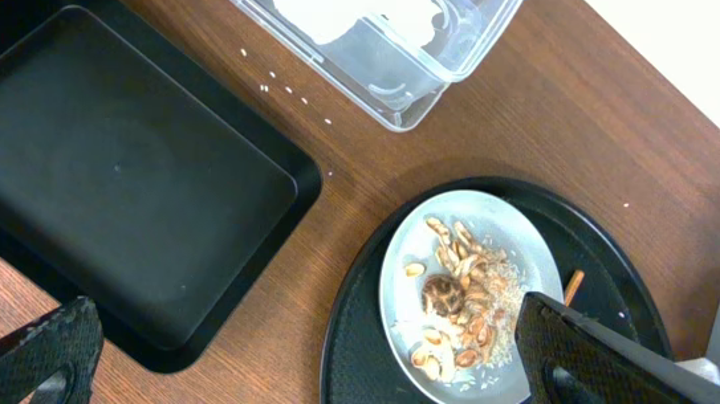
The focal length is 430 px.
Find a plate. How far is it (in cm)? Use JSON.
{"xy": [499, 224], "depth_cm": 40.5}
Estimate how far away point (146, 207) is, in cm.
33.3
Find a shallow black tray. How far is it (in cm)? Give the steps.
Position in the image: (77, 145)
Opposite edges: (9, 261), (172, 46)
Size in pixels = sqrt((172 - 9)**2 + (261 - 46)**2) = 270 px
True size ~ 19.5 cm
Depth = focal length * true size / size in pixels = 430 * 19.5 / 270 = 31.1 cm
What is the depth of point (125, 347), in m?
0.291
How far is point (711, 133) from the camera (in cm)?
55.3
